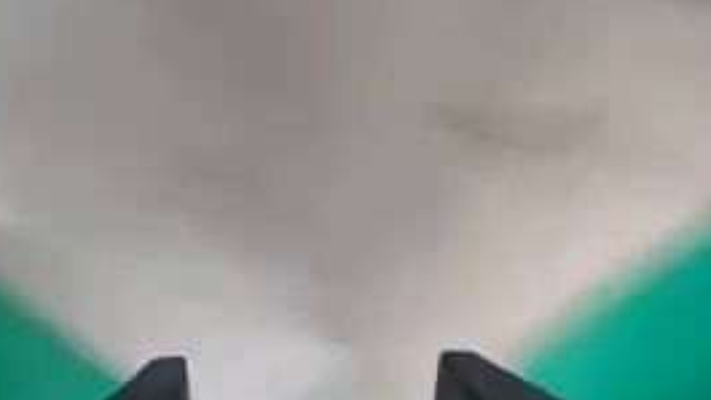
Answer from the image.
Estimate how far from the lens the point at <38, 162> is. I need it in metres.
0.201m
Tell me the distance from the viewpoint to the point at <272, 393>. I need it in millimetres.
229mm
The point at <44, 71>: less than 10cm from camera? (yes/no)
No
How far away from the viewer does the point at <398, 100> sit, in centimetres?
21.6cm
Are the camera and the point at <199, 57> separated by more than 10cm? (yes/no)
Yes
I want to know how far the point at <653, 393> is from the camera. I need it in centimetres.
24.9cm
